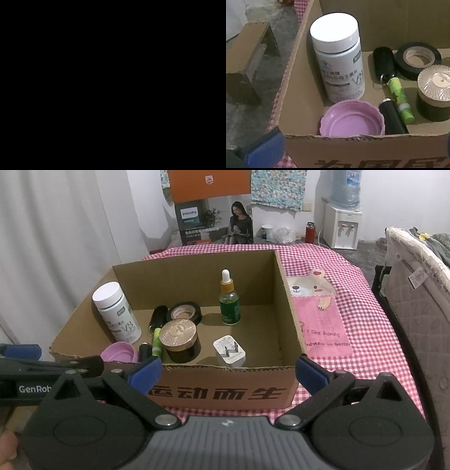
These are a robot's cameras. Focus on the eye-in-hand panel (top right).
Tell me the distance from the camera to the gold-lidded dark jar at pixel <439, 91>.
It's about 28.3 cm away.
I need to know which of the open cardboard box at pixel <418, 163> and the black tape roll at pixel <419, 61> is farther from the camera.
The black tape roll is the more distant one.
Sanity check: how long is the white pill bottle at pixel <337, 58> really?
10.6 cm or so.
Quick check: width of the white pill bottle at pixel <337, 58>?
Around 5.1 cm across.
